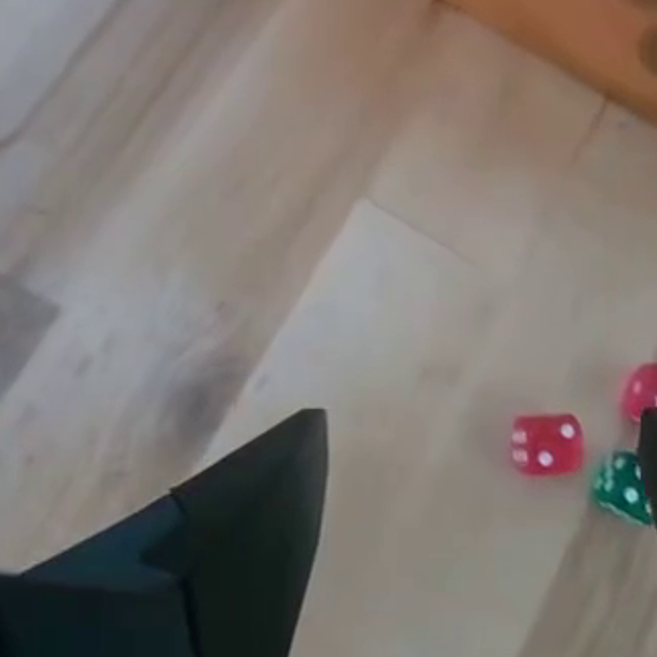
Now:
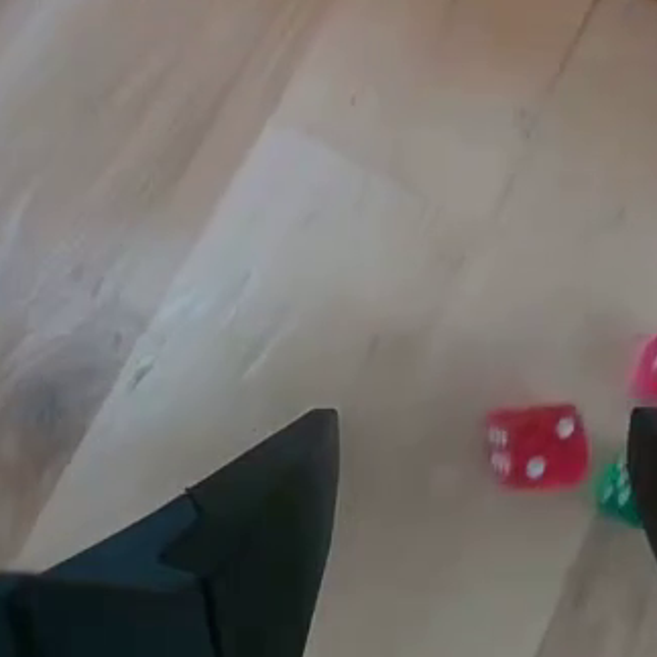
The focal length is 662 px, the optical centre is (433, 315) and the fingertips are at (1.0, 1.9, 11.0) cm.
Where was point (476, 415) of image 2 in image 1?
[502, 420]
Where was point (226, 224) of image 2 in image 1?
[326, 276]
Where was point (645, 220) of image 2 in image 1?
[629, 283]
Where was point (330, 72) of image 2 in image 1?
[404, 167]
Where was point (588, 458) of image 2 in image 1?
[584, 455]
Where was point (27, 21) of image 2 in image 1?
[193, 128]
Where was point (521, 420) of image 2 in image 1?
[536, 424]
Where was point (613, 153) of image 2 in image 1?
[606, 233]
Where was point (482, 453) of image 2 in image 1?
[506, 448]
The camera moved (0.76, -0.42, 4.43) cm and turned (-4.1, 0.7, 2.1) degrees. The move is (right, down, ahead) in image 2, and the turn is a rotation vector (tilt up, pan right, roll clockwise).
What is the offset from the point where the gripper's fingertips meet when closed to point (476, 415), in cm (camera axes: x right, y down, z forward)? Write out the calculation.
Same point in image 1: (502, 420)
Lens distortion: small
With the camera's turn undone = (502, 420) rotated by (4.1, -0.7, -2.1) degrees = (496, 369)
Parallax in y = 369 - 415 = -46 px
Pixels from centre = 369 - 315 = 54 px
Depth = (focal length · move down - pixels from centre · move ahead) / parallax = (662 · (-0.42) - 54 · 4.43) / (-46) = (-278.04 - 239.22) / (-46) = -517.26 / (-46) = 11.2 cm
Right of the camera = (x - centre x) · depth / focal length = (476 - 433) · 11.2 / 662 = 0.7 cm
Down from the camera = (y - centre y) · depth / focal length = (415 - 315) · 11.2 / 662 = 1.7 cm
From the fingertips = (right, down, depth) - fingertips = (0.7, 1.7, 11.2) - (1.0, 1.9, 11.0) = (-0.3, -0.2, 0.2) cm
If I closed now, would that point be between the fingertips? yes
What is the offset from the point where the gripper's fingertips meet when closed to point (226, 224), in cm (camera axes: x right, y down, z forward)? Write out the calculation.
Same point in image 1: (326, 276)
Lens distortion: small
With the camera's turn undone = (326, 276) rotated by (4.1, -0.7, -2.1) degrees = (315, 232)
Parallax in x = 315 - 226 = 89 px
Pixels from centre = 315 - 433 = -118 px
Depth = (focal length · move right - pixels from centre · move ahead) / parallax = (662 · 0.76 - (-118) · 4.43) / 89 = (503.12 - (-522.74)) / 89 = 1025.86 / 89 = 11.5 cm
Right of the camera = (x - centre x) · depth / focal length = (226 - 433) · 11.5 / 662 = -3.6 cm
Down from the camera = (y - centre y) · depth / focal length = (224 - 315) · 11.5 / 662 = -1.6 cm
From the fingertips = (right, down, depth) - fingertips = (-3.6, -1.6, 11.5) - (1.0, 1.9, 11.0) = (-4.6, -3.5, 0.5) cm
If I closed now, would that point be between the fingertips? no
